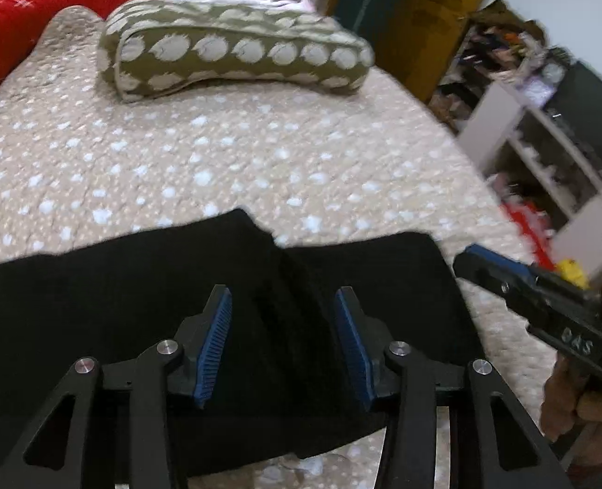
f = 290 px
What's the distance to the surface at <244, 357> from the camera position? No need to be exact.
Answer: 14 cm
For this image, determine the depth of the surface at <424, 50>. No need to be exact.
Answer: 211 cm
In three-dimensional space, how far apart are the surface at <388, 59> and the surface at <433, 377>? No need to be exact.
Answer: 347 cm
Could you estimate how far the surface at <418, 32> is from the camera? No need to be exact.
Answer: 211 cm
